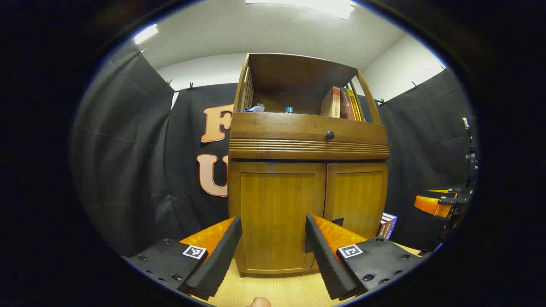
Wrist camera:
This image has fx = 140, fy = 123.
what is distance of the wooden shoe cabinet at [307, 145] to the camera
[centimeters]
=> approximately 36.9 cm
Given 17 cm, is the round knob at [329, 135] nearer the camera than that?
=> no
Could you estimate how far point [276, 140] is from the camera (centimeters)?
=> approximately 36.7 cm
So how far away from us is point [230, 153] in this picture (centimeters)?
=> approximately 35.3 cm
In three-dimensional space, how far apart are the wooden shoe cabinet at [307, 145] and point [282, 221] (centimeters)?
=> approximately 26.2 cm
